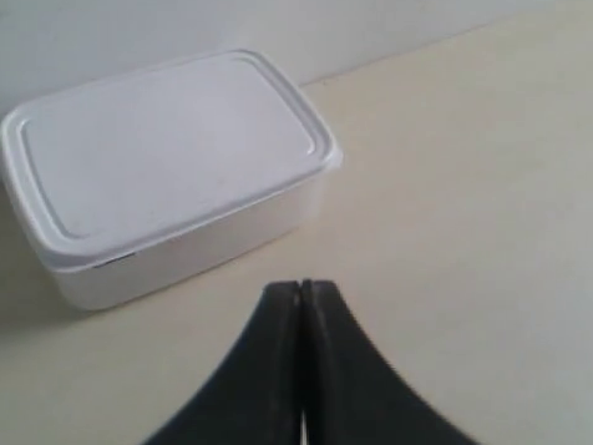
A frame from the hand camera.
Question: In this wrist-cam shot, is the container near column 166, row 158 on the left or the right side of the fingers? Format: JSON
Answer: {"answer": "left"}

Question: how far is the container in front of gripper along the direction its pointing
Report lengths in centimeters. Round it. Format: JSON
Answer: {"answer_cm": 24}

